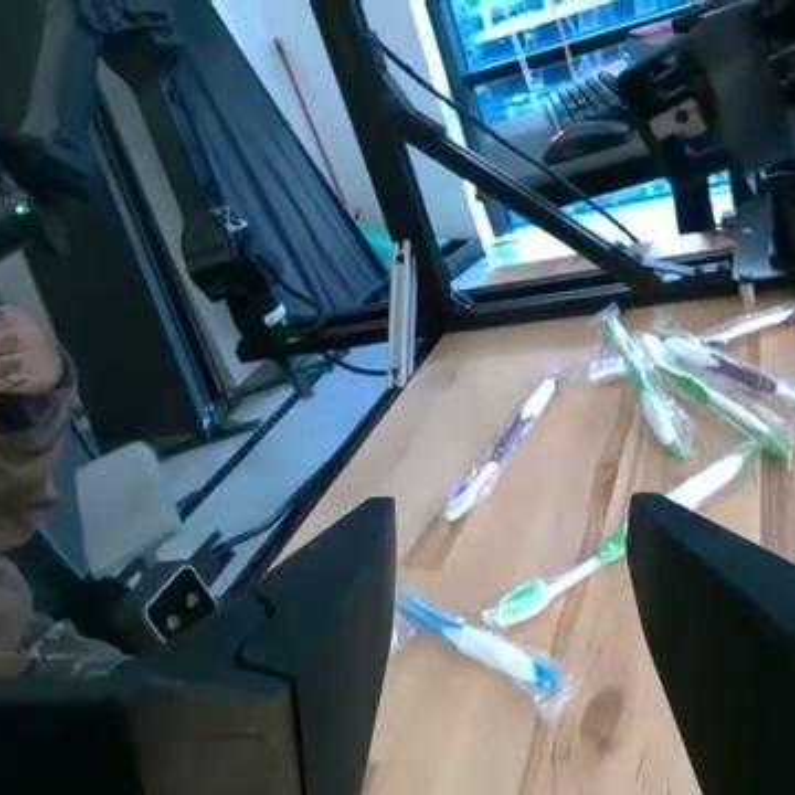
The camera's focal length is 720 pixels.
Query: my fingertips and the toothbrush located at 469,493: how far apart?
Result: 38 cm
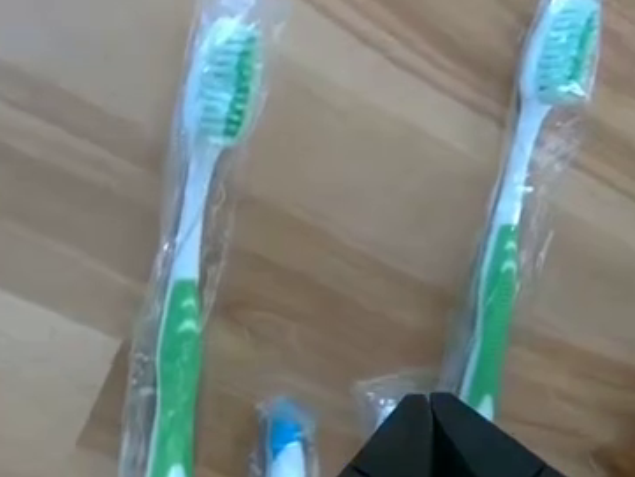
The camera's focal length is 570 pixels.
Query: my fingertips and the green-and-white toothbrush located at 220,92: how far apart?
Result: 9 cm
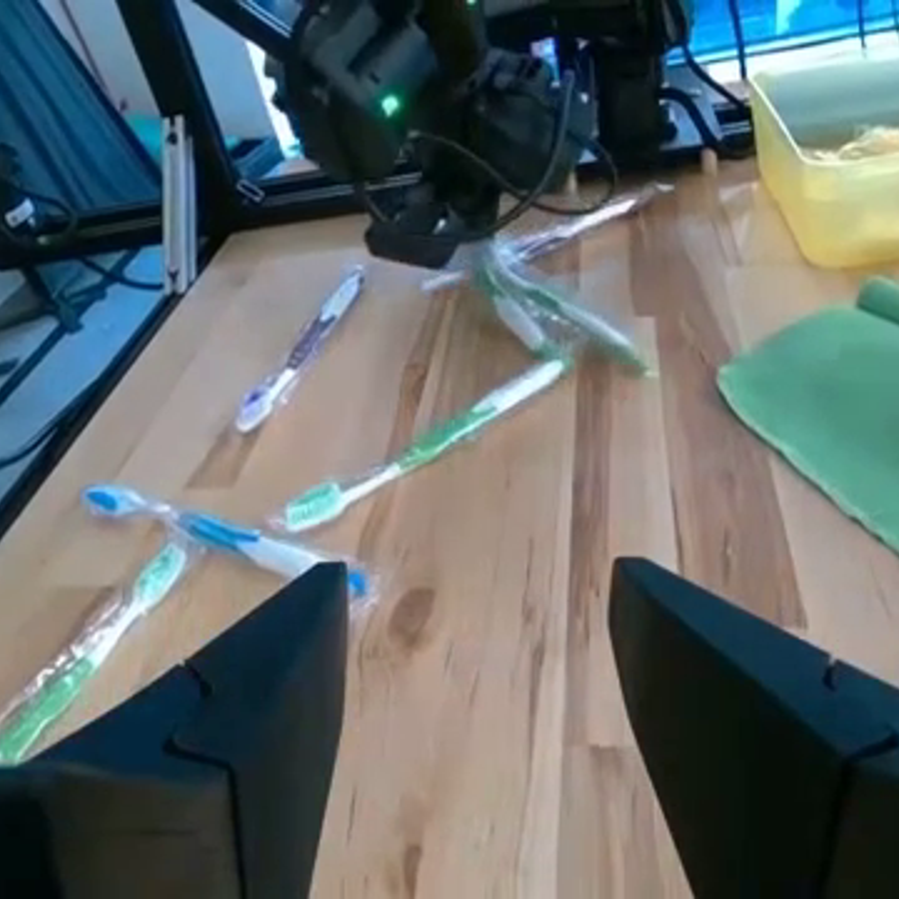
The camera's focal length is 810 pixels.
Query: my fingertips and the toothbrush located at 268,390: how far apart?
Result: 40 cm
